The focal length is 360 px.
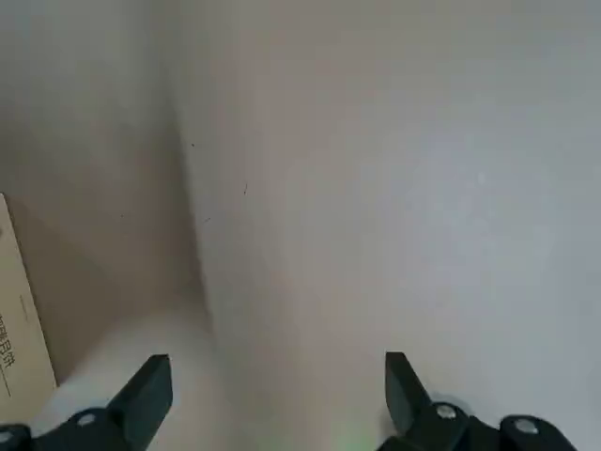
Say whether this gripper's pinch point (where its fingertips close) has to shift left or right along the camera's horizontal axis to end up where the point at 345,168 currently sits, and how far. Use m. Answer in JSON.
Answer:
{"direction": "right", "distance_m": 0.074}

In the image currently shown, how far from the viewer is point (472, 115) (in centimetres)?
54.3

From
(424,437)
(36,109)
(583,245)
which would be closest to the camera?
(424,437)

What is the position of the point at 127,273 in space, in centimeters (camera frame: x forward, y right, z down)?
(57.4, -27.7, 7.4)

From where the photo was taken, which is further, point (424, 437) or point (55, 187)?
point (55, 187)

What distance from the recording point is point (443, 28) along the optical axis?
51.1 centimetres

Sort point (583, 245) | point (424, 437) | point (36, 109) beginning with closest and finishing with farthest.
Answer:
point (424, 437) < point (36, 109) < point (583, 245)

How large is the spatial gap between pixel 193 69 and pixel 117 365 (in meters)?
0.493

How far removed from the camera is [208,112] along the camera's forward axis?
1.713ft

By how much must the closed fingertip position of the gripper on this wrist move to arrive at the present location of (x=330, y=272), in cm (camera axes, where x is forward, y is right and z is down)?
(43.8, 5.5, 2.0)

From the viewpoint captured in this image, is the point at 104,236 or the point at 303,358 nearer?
the point at 104,236

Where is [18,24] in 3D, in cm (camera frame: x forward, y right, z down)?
(48.1, -37.6, -26.8)

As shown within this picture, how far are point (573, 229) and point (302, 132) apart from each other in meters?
0.474

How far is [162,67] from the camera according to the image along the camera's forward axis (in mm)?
504

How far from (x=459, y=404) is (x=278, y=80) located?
651 millimetres

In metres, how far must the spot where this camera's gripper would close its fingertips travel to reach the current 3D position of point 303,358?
0.505

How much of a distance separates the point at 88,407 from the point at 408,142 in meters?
0.694

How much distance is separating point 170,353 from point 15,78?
1.532ft

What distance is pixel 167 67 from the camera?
50.4 cm

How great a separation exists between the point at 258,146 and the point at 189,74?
13.7cm

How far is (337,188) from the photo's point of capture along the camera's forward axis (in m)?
0.559

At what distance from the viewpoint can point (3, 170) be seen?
1.721 feet

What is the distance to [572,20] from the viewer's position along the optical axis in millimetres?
517

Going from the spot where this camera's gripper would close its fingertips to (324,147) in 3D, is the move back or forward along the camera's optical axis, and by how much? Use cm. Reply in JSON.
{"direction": "forward", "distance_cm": 38.8}

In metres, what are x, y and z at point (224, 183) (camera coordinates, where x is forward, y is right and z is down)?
(0.548, -0.116, -0.065)

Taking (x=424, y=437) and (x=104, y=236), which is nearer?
(x=424, y=437)

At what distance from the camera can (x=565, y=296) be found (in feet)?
2.055
